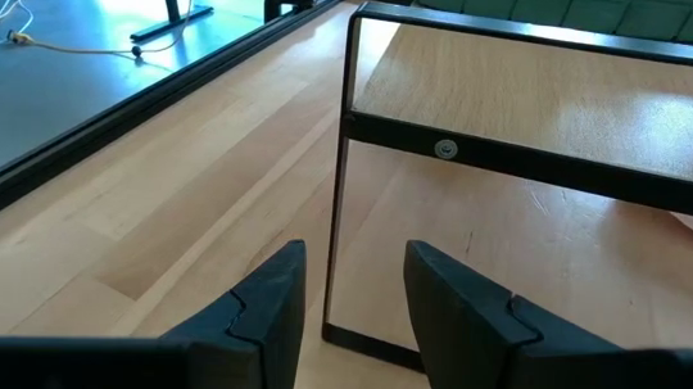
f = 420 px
Is the pixel column number of the black frame bar at 669,193 higher than that of the image's centre column?
(A) no
(B) yes
=> (B) yes
To make more packing room between the gripper and the black frame bar at 669,193, which direction should the black frame bar at 669,193 be pushed, as seen from the camera, left or right?
(A) left
(B) right
=> (B) right
